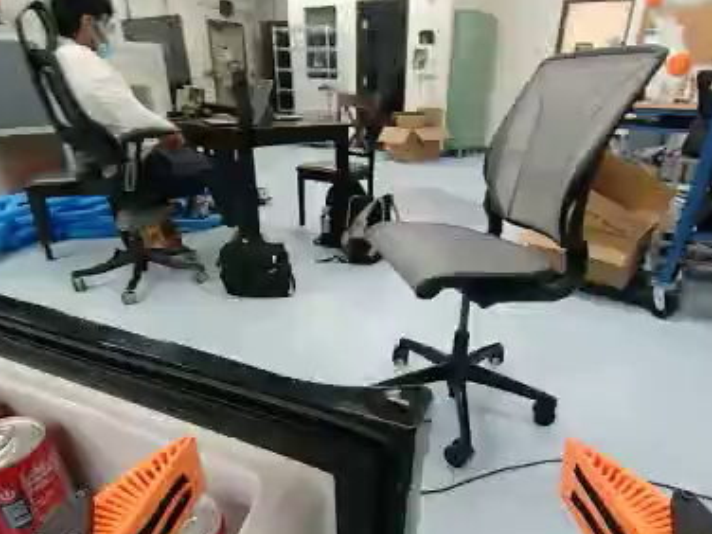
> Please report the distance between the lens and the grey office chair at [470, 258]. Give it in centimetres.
120 cm.
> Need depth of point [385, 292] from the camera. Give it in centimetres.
243 cm.
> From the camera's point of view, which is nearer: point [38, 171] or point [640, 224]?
Point [640, 224].
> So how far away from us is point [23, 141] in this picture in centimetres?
341 cm.
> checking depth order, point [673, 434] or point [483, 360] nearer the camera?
Point [673, 434].
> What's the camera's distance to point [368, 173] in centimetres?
345 cm.
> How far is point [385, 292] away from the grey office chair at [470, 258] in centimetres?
124 cm.
